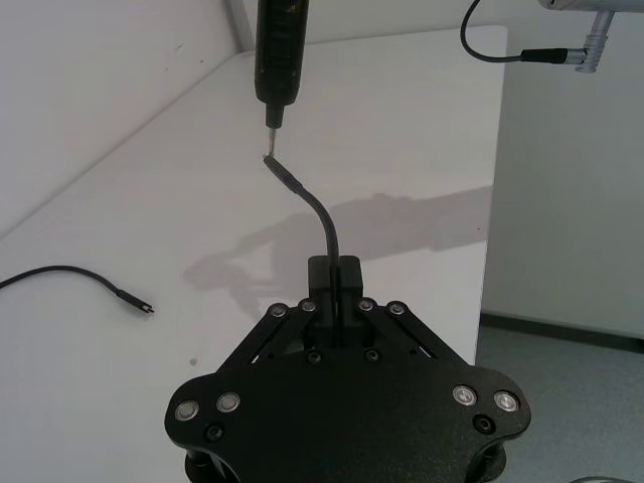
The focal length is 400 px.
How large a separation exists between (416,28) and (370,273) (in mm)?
551

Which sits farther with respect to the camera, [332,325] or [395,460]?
[332,325]

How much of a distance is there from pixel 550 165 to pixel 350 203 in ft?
1.848

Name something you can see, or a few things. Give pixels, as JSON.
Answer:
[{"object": "short held stretch", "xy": [320, 211]}]

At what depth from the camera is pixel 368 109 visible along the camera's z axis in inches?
19.90

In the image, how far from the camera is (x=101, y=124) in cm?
55.6

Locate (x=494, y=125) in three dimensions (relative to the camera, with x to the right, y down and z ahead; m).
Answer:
(0.185, -0.125, 0.419)

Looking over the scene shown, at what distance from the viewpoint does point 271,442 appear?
9.2 centimetres

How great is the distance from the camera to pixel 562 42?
60.3 centimetres

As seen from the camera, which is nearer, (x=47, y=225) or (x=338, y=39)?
(x=47, y=225)

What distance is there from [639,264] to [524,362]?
35.0 cm

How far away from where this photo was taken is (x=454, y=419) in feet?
0.314

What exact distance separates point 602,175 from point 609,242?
164mm

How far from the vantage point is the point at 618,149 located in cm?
68.0

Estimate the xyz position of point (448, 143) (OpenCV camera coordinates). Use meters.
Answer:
(0.132, -0.103, 0.411)

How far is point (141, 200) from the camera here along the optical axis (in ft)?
1.424

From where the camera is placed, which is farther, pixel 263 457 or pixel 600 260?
pixel 600 260

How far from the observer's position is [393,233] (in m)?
0.325
